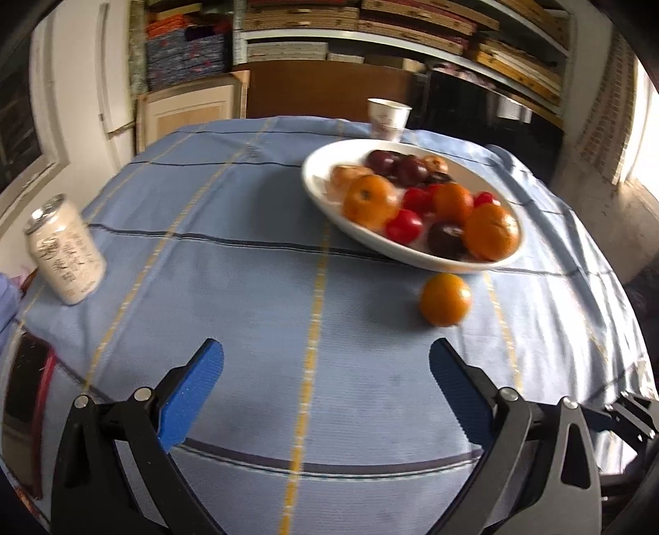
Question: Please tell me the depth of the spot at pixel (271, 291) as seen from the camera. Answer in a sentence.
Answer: Measured from the camera, the spot at pixel (271, 291) is 0.185 metres away.

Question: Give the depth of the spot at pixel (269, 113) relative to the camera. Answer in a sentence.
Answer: The picture puts the spot at pixel (269, 113) at a depth of 1.064 metres.

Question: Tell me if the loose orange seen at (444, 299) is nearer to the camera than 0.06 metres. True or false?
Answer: False.

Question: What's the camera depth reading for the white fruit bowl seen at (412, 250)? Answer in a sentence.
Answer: From where the picture was taken, the white fruit bowl seen at (412, 250) is about 0.172 metres away.

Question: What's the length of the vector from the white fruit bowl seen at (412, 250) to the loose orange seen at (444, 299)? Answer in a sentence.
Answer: The real-world distance between the white fruit bowl seen at (412, 250) and the loose orange seen at (444, 299) is approximately 0.042 metres.

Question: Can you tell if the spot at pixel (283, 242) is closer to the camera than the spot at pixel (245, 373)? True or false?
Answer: False.

